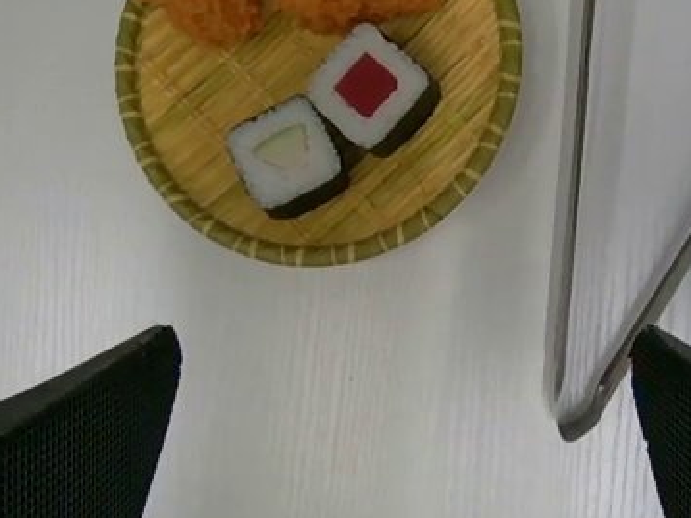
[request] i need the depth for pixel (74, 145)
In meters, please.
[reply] 0.368 meters
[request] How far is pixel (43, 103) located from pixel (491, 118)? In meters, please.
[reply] 0.215 meters
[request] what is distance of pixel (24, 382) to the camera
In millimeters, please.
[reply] 375 millimeters
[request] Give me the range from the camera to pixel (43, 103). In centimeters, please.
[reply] 37.1 centimeters
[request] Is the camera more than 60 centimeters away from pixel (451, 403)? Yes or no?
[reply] No
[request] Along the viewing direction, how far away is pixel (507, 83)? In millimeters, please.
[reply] 303 millimeters
